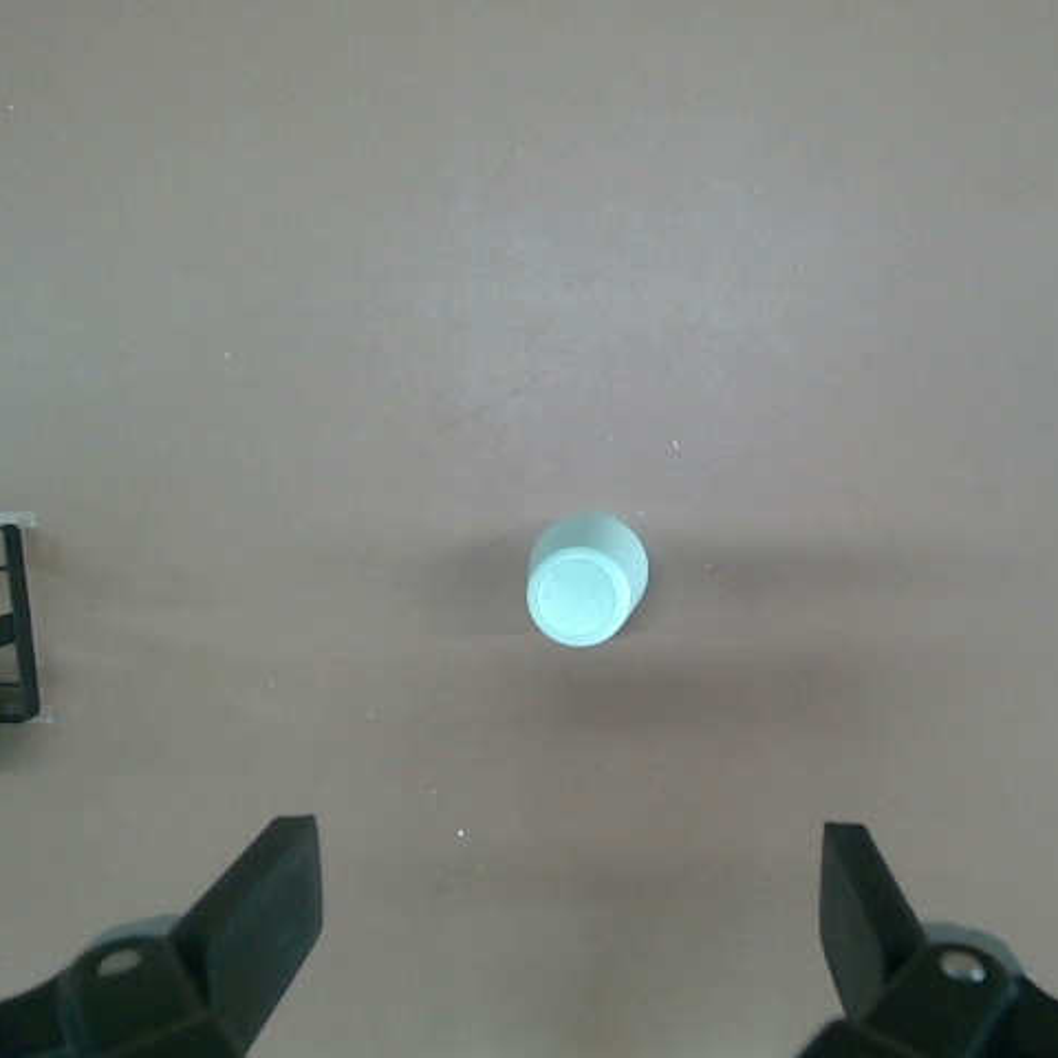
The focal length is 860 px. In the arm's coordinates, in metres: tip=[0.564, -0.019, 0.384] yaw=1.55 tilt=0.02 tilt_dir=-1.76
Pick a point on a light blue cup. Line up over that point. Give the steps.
Light blue cup: at (589, 571)
Going straight down, the gripper lands at: (622, 579)
Offset right in the image ≈ -0.018 m
Offset up in the image ≈ 0.005 m
Image right, in the arm's axes = (cos(yaw), sin(yaw)) = (cos(1.55), sin(1.55)) = (0.021, 1.000)
Image up, in the arm's axes = (-sin(yaw), cos(yaw)) = (-1.000, 0.021)
Move = offset right × image right + offset up × image up = -0.018 × (0.021, 1.000) + 0.005 × (-1.000, 0.021) = (-0.005, -0.018) m
Target = tip + move = (0.564, -0.019) + (-0.005, -0.018) = (0.559, -0.037) m
Distance to move = √((-0.005)² + (-0.018)²) = 0.019 m
Lined up already (within 0.02 m)? 0.019 < 0.02, so yes
